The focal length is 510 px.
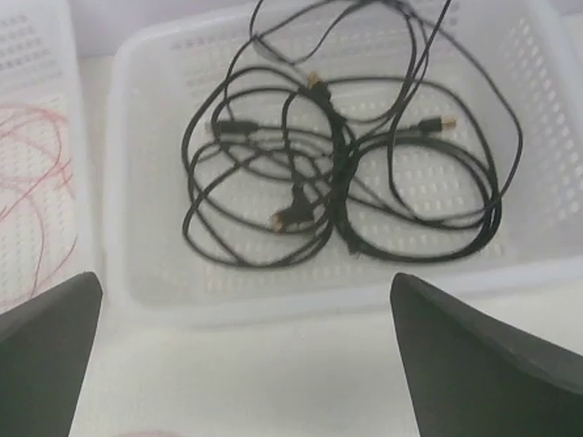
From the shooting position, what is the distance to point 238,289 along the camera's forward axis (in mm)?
448

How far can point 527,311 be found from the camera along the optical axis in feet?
1.39

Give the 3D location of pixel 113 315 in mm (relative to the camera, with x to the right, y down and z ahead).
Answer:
(-163, 89, 454)

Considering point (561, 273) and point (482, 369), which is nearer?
point (482, 369)

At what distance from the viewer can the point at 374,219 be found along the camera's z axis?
453 millimetres

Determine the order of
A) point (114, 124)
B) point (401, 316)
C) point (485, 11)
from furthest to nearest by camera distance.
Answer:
1. point (485, 11)
2. point (114, 124)
3. point (401, 316)

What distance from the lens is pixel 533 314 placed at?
0.42 m

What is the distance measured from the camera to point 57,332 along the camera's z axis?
0.12 meters

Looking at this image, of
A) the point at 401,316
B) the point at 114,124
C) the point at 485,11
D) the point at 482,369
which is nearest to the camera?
the point at 482,369

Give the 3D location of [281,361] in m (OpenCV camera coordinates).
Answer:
(-0.009, 0.119, 0.424)

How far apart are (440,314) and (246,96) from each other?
0.41 meters

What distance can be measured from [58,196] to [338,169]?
0.28 metres

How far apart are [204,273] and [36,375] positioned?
356 millimetres

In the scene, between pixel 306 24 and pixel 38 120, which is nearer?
pixel 306 24

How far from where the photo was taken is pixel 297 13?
44.7cm

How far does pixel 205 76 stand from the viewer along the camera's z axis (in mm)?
483

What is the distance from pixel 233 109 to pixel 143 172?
127mm

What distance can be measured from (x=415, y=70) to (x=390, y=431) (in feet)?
1.00

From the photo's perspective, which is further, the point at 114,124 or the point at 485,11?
the point at 485,11

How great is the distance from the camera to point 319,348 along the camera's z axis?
16.76 inches

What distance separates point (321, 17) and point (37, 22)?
0.934ft

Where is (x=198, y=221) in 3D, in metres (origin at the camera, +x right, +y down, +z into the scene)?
(-0.087, 0.002, 0.474)

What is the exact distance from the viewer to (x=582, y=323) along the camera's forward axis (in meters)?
0.41
